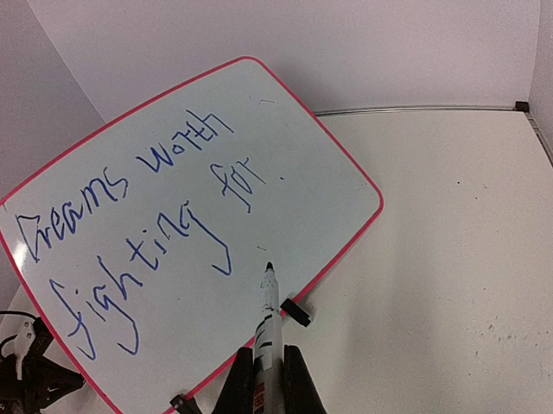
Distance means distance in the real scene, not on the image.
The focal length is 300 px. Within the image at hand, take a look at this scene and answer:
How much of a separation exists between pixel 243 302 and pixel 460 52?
559mm

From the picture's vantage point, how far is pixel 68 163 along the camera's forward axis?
286 mm

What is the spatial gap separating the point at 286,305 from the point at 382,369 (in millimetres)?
125

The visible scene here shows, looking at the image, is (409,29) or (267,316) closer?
(267,316)

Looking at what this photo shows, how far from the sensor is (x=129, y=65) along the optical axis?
669 mm

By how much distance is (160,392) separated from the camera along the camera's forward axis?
24.3cm

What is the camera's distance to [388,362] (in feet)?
0.86

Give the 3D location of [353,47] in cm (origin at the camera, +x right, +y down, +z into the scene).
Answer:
(16.1, -30.7, 49.7)

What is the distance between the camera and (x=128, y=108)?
79.7 centimetres

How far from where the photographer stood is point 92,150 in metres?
0.30

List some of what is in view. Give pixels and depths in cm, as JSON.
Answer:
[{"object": "whiteboard", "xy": [173, 216], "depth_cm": 30.8}, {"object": "white marker", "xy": [269, 315], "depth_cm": 11.0}]

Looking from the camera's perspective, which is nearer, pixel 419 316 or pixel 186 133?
pixel 419 316

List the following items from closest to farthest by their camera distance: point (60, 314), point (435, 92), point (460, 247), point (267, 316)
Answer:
point (267, 316)
point (60, 314)
point (460, 247)
point (435, 92)

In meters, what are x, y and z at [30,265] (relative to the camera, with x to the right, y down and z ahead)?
(-0.253, 0.062, 0.241)

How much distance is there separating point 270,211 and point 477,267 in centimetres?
25.7

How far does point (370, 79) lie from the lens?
53.9cm

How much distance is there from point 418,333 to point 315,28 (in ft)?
1.73

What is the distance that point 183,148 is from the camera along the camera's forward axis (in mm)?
337
